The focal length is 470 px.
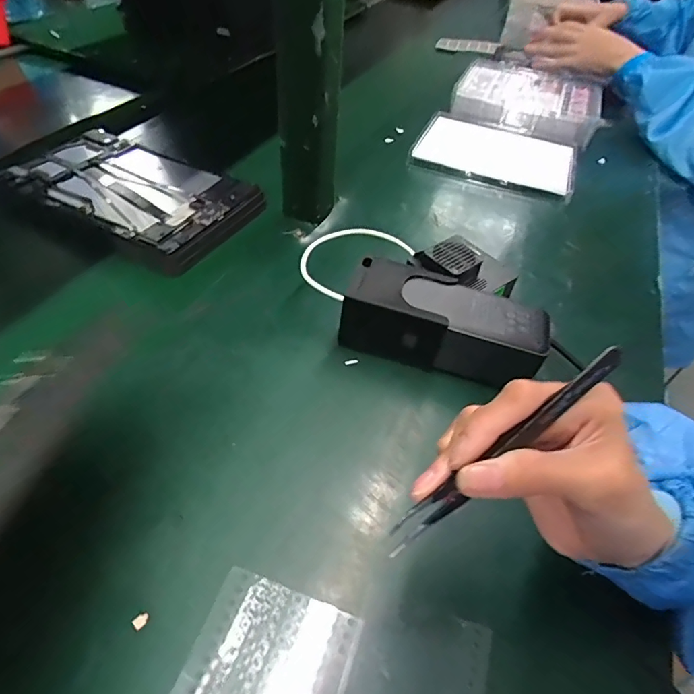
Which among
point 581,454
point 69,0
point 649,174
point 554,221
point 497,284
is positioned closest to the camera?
point 581,454

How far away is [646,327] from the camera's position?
420mm

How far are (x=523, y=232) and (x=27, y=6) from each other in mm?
1323

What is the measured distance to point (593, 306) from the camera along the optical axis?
0.446m

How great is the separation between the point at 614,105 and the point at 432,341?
59.3cm

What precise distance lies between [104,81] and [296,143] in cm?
52.8

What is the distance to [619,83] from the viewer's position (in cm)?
71.0

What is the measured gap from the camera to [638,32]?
35.90 inches

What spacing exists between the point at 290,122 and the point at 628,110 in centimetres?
54.5

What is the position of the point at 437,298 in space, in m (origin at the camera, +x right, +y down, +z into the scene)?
(0.070, -0.038, 0.363)

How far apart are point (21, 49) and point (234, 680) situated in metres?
1.005

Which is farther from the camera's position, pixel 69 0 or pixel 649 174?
pixel 69 0

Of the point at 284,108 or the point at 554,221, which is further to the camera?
the point at 554,221

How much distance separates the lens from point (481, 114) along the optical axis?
0.704m

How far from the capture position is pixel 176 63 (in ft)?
2.476

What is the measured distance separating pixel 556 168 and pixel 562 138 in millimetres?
71

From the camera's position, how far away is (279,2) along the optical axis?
37.5 centimetres

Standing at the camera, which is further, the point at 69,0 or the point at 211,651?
the point at 69,0

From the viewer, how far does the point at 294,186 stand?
47.6 cm

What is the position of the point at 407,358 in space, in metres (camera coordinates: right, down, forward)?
(0.049, 0.010, 0.383)

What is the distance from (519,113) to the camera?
0.670 m

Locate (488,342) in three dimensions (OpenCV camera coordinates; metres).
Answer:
(0.104, -0.003, 0.347)

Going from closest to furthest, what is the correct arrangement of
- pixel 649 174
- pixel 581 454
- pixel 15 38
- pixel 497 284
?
pixel 581 454
pixel 497 284
pixel 649 174
pixel 15 38
